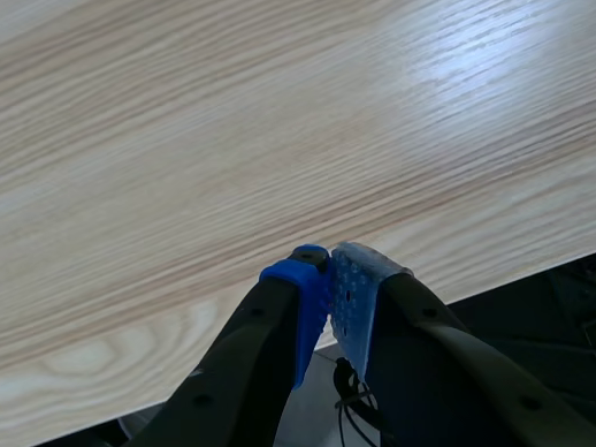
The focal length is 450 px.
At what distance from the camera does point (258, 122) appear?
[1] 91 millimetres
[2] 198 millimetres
2
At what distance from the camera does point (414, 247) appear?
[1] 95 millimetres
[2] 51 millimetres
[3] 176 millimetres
3
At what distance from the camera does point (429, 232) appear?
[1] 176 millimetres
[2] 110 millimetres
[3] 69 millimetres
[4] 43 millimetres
1
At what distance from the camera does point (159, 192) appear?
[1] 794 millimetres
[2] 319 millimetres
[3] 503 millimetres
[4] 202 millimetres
4
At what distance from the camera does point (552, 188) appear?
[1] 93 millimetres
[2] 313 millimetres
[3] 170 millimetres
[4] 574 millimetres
3
